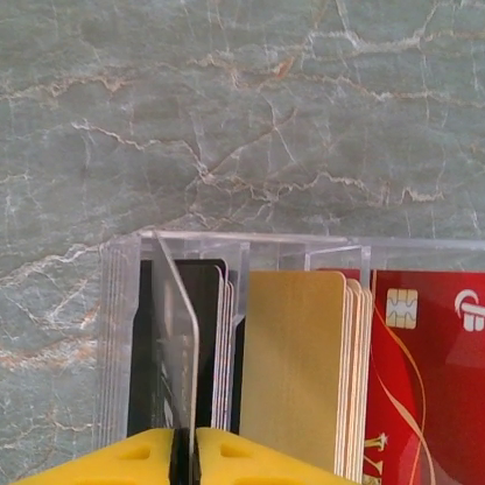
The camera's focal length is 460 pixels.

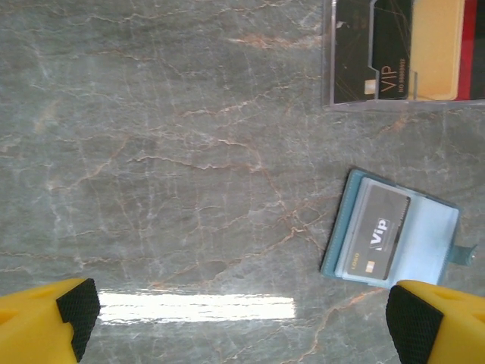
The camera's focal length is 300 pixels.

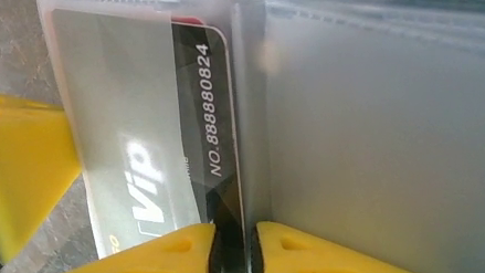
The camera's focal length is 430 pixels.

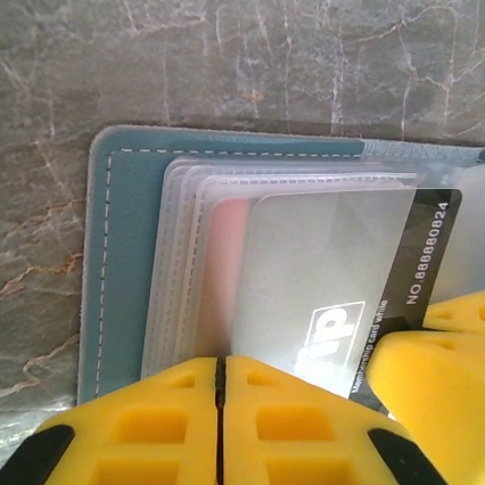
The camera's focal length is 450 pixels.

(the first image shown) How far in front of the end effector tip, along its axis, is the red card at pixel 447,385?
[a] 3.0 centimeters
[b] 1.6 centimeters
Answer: [a] 3.0 centimeters
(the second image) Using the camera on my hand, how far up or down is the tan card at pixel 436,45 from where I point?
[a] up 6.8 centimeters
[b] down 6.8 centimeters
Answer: [a] up 6.8 centimeters
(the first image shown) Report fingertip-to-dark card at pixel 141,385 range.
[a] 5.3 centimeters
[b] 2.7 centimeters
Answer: [a] 5.3 centimeters
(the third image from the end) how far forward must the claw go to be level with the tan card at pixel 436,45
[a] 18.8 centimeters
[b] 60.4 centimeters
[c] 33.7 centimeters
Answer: [a] 18.8 centimeters
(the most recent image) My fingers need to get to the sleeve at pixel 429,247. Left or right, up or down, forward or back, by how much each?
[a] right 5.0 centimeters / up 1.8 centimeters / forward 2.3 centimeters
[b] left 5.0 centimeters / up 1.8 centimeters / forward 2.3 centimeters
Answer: [a] right 5.0 centimeters / up 1.8 centimeters / forward 2.3 centimeters
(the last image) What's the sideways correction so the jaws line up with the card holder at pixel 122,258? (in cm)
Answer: Left 1.8 centimeters.
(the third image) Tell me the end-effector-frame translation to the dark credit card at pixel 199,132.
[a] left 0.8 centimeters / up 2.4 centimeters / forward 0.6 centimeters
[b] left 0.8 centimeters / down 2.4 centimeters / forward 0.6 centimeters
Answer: [a] left 0.8 centimeters / up 2.4 centimeters / forward 0.6 centimeters
